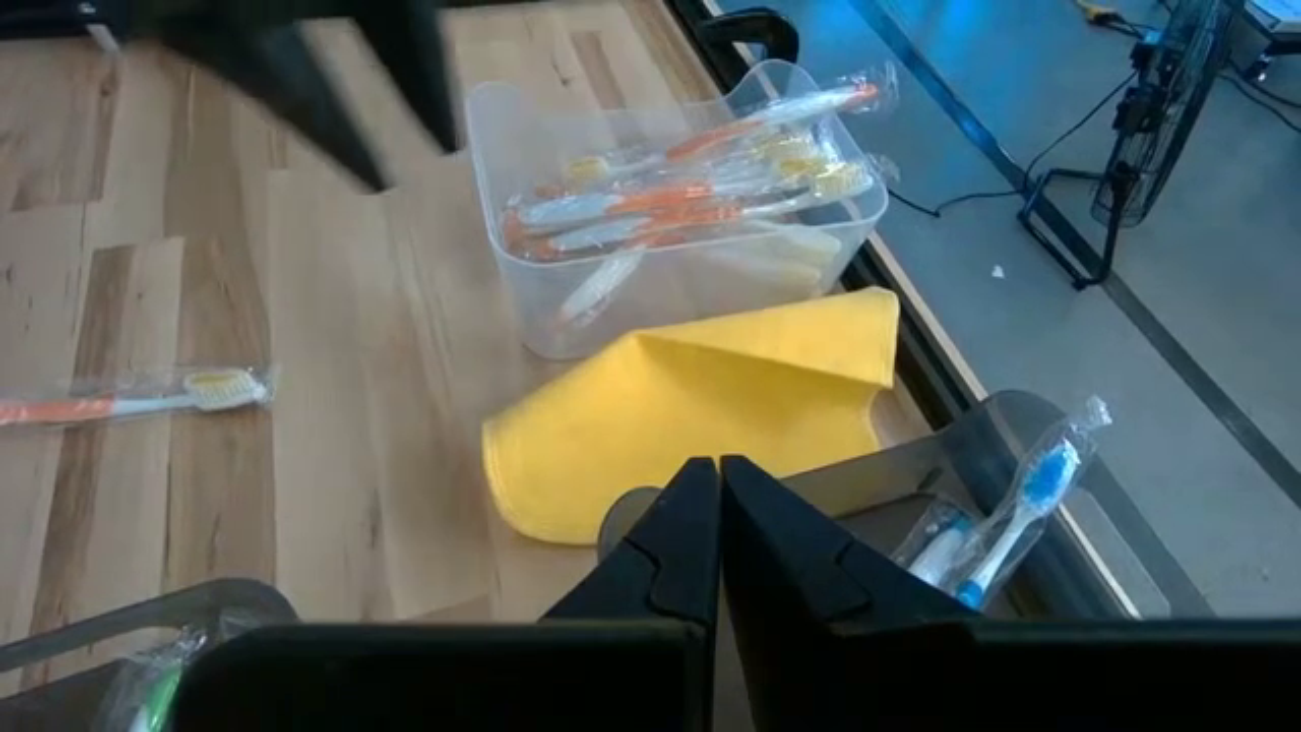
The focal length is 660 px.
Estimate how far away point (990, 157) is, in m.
2.03
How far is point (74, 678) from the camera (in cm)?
19.3
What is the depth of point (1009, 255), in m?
1.77
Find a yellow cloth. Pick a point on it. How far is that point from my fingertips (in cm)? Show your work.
Where the fingertips would meet: at (726, 479), depth: about 10.9 cm
Yellow cloth: at (757, 383), depth: about 32.7 cm
Forward = object depth - fingertip depth = 32.7 - 10.9 = 21.8 cm
Right of the fingertips: about 3.6 cm
Down from the fingertips: about -1.0 cm
Total distance = sqrt(forward^2 + right^2 + down^2) = sqrt(21.8^2 + 3.6^2 + (-1.0)^2) = 22.1 cm
